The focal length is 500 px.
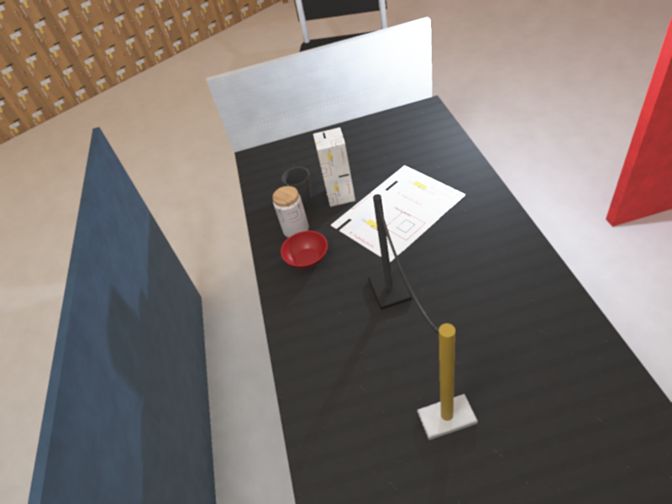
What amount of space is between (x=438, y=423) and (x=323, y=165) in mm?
677

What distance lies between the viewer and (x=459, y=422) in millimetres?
919

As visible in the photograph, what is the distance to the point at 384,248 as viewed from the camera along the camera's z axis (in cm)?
104.2

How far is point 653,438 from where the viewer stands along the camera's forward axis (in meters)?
0.863

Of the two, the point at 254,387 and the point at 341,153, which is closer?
the point at 341,153

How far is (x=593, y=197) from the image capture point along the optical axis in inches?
82.89

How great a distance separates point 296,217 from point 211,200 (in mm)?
1349

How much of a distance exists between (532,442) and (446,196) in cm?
66.0

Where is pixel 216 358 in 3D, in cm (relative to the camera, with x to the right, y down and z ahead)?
(-44.6, 39.6, 187.9)

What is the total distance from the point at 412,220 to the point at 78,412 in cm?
85.2

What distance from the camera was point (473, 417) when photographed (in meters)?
0.921

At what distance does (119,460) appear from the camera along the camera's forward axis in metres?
1.027

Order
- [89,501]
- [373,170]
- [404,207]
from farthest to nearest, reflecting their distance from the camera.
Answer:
[373,170] > [404,207] > [89,501]

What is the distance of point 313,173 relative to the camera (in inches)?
58.72

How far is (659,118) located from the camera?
1628mm

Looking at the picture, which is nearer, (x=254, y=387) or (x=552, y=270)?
(x=552, y=270)

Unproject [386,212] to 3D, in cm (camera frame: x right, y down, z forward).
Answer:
(13.4, -10.3, 133.1)

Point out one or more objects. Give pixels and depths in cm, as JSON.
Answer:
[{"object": "bowl", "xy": [304, 249], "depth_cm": 128.5}, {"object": "jar", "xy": [290, 211], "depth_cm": 124.6}, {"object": "cup", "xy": [296, 178], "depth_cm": 141.4}, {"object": "box", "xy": [334, 166], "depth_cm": 128.7}]
